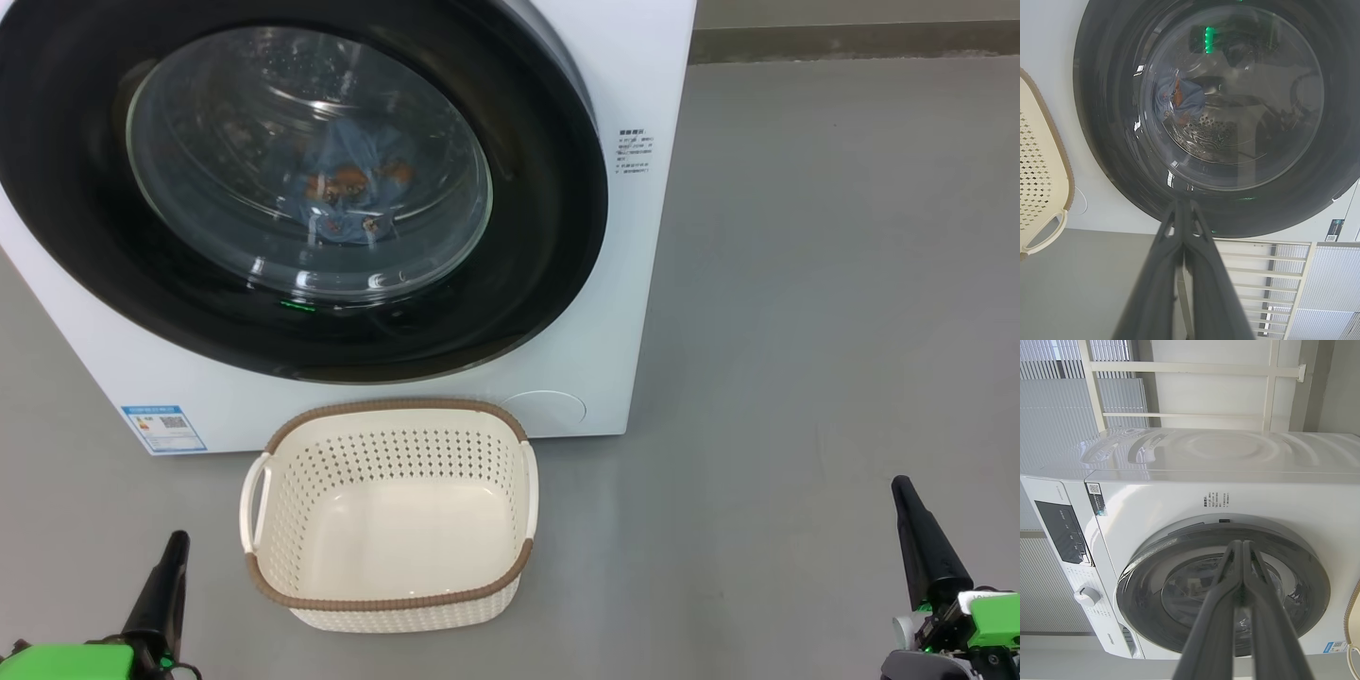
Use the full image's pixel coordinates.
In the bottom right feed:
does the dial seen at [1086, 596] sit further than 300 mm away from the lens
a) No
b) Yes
b

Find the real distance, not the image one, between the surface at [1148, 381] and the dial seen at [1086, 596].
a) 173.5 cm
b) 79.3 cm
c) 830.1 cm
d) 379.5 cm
b

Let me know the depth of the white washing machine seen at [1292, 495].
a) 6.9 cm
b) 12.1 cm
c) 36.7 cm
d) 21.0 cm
c

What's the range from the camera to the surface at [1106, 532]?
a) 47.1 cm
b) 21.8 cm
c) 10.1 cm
a

